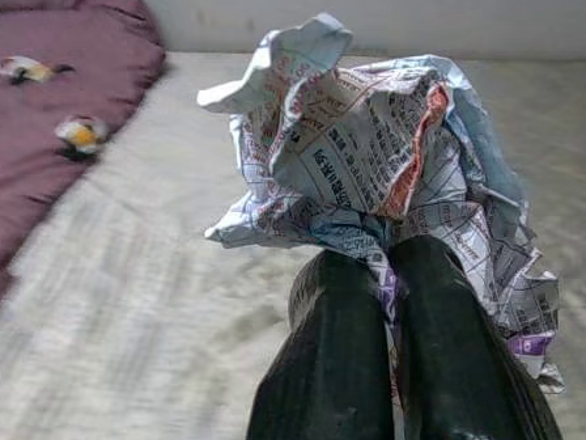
depth at the point at column 35, row 173 (millimeters) ... 813
depth at the point at column 368, row 292 (millimeters) ... 77
depth at the point at column 51, row 144 (millimeters) ... 872
depth at the point at column 468, row 257 (millimeters) ... 108
depth at the point at column 110, row 322 (millimeters) ... 585
